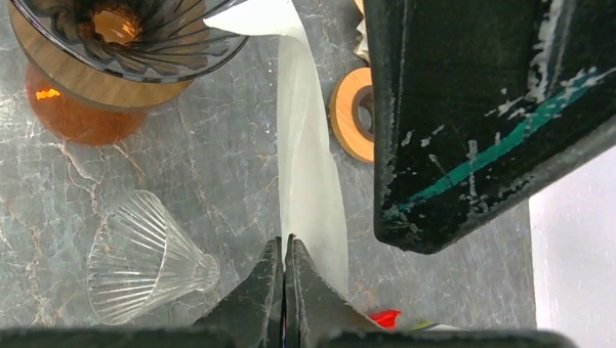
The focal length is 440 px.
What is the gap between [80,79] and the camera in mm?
212

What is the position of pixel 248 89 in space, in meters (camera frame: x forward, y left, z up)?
(0.423, 0.057, 0.080)

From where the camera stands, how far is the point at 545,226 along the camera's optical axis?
0.644 meters

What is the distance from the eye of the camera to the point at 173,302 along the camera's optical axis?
1.180 feet

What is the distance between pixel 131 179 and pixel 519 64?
0.340 metres

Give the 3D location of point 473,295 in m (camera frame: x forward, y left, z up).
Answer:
(0.555, -0.206, -0.153)

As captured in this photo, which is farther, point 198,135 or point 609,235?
point 609,235

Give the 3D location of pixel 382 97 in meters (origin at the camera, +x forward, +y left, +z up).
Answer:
(0.075, -0.012, 0.013)

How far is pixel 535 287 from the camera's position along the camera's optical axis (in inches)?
24.65

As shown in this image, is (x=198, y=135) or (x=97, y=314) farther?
(x=198, y=135)

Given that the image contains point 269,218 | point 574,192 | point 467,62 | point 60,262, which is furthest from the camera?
point 574,192

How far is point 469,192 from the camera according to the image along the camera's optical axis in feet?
0.247

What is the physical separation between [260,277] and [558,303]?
0.650 m

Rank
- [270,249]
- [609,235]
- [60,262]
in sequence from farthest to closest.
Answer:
[609,235]
[60,262]
[270,249]

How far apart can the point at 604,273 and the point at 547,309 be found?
0.093 metres

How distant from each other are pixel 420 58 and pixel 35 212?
332mm

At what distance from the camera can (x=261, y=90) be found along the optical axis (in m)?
0.430

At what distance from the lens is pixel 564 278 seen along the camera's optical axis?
61.7cm

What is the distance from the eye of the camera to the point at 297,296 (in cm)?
9.2

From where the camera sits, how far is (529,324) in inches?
23.97

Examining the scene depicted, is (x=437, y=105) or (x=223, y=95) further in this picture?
(x=223, y=95)

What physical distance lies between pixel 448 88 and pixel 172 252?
33.0 centimetres

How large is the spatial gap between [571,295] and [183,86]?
605 mm
